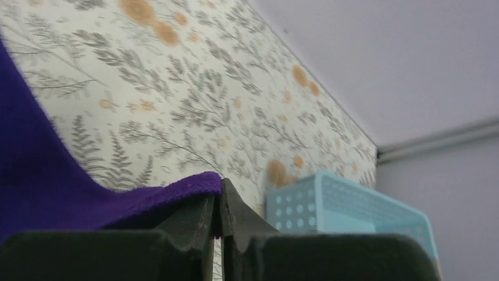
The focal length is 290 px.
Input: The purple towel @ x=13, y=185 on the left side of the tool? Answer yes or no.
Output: yes
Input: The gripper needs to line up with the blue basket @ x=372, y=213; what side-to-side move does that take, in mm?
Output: right by 233 millimetres
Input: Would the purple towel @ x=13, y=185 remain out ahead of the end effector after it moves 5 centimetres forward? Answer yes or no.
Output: no
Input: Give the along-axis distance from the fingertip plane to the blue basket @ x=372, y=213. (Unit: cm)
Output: approximately 12.2 centimetres
